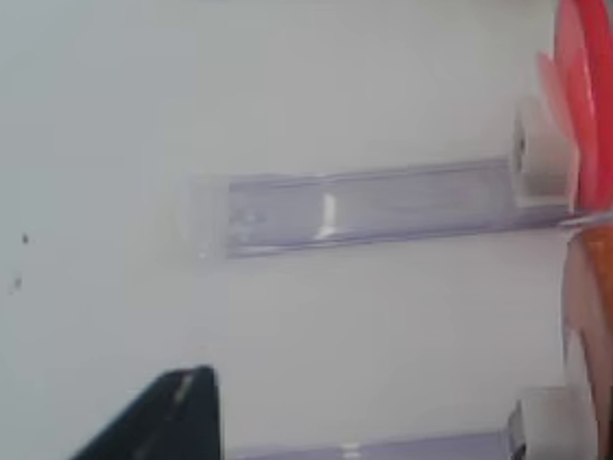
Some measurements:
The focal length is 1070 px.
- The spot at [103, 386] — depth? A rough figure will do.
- 38 centimetres
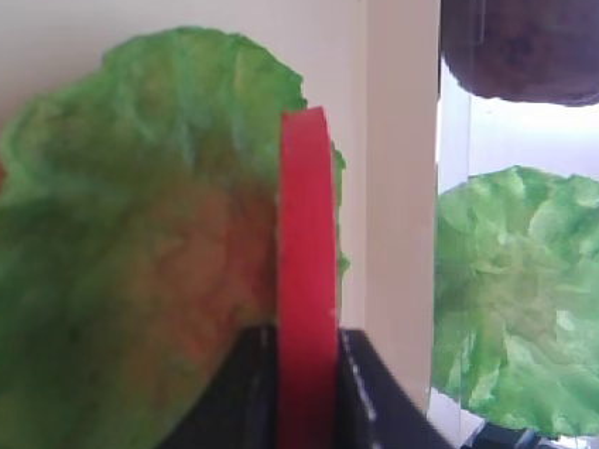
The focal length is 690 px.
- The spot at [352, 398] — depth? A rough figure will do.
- 9 centimetres
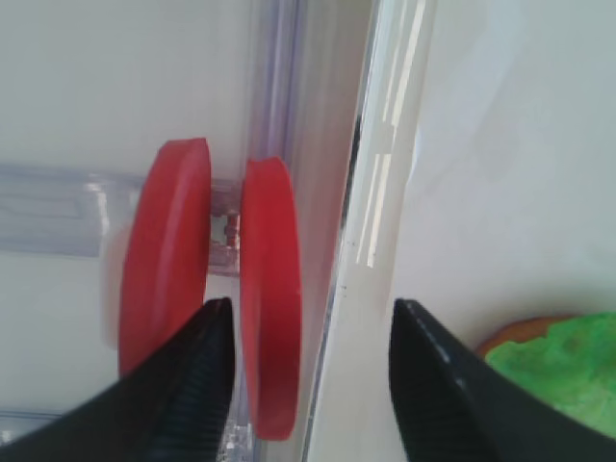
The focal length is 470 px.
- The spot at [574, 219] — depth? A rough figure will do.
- 19 centimetres
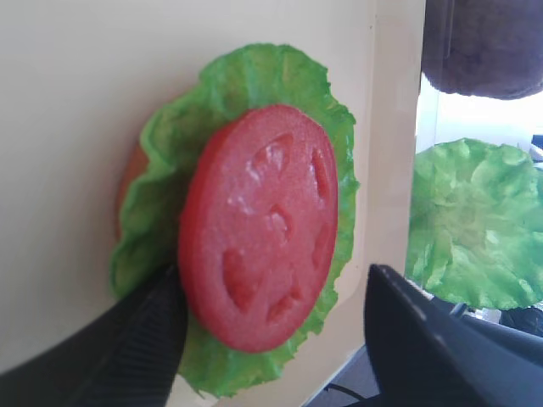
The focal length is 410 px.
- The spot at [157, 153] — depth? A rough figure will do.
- 11 centimetres
